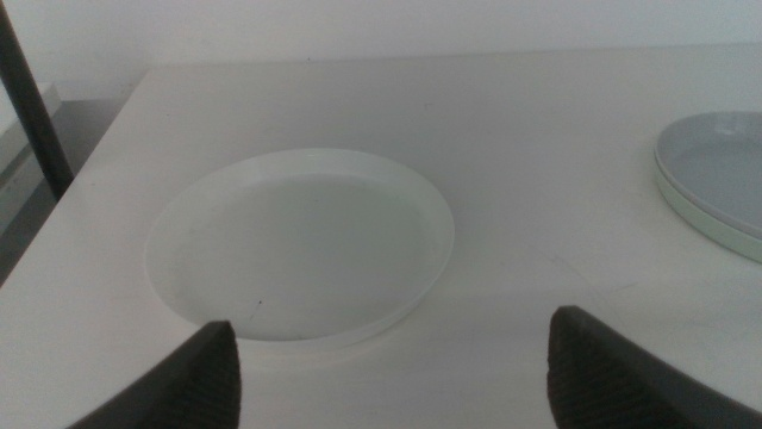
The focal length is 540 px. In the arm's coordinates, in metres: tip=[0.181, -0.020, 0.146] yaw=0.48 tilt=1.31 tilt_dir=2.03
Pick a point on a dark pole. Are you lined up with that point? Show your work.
Dark pole: pixel (19, 84)
Going straight down, the gripper lands: below the picture
Error right in the picture ≈ -0.241 m
Error up in the picture ≈ 0.269 m
Picture right, in the arm's axes = (cos(yaw), sin(yaw)) = (cos(0.48), sin(0.48)) = (0.887, 0.462)
Picture up, in the arm's axes = (-sin(yaw), cos(yaw)) = (-0.462, 0.887)
Move = error right * picture right + error up * picture up = -0.241 * (0.887, 0.462) + 0.269 * (-0.462, 0.887) = (-0.338, 0.127) m
New position = tip + move = (0.181, -0.020) + (-0.338, 0.127) = (-0.157, 0.107) m
Distance to move = sqrt((-0.338)^2 + 0.127^2) = 0.361 m
Lined up (within 0.02 m)? 0.361 >= 0.02, so no
